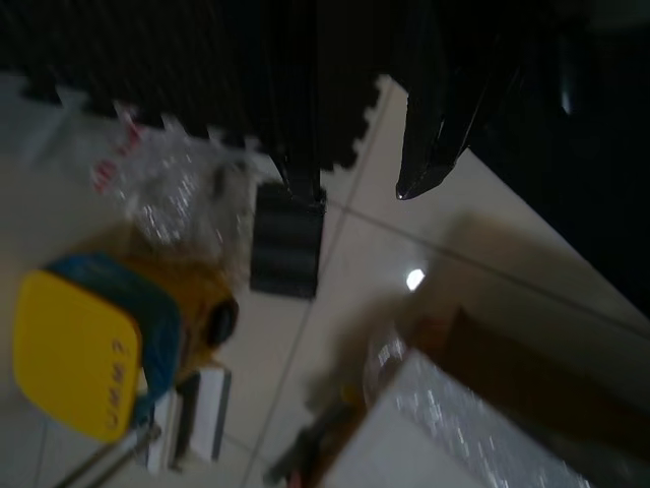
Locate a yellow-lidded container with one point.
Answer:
(66,347)

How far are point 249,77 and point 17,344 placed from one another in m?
0.684

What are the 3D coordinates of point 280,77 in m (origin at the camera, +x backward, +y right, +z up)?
(-0.065, -0.007, 0.028)

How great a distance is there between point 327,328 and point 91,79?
0.513 meters

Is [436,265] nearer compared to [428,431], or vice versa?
[428,431]

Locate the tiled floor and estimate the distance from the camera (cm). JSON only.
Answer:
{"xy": [335, 295], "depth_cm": 71.5}

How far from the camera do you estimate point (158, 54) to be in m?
0.446

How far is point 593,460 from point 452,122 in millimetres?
403

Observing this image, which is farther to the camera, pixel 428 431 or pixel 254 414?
pixel 254 414

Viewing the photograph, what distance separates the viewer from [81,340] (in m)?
0.538

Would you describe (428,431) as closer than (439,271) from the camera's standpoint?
Yes

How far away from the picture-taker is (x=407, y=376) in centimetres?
35.1

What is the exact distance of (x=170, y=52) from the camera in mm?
450

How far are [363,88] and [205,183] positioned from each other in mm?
299

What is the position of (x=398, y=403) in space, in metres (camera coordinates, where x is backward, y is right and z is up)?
(-0.350, 0.064, -0.132)

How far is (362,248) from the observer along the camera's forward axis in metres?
0.687

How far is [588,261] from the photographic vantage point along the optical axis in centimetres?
59.3

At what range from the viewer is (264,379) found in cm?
78.7

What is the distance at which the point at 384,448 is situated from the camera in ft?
1.139
